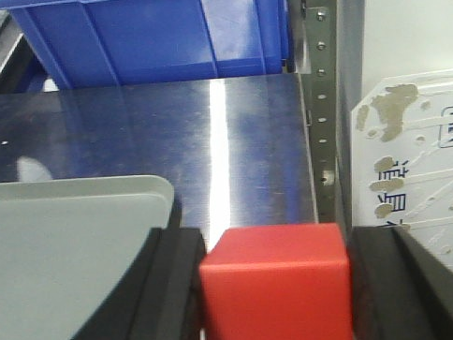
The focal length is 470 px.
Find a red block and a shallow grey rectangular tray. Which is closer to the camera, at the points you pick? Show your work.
Red block: at (277, 280), depth ≈ 9.9 cm
Shallow grey rectangular tray: at (58, 242), depth ≈ 39.2 cm
Compare the depths: 9.9 < 39.2
Closer to the camera: red block
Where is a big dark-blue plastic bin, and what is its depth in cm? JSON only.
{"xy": [199, 12], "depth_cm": 54.0}
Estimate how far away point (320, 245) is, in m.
0.11
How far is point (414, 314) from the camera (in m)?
0.09
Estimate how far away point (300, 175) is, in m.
0.44
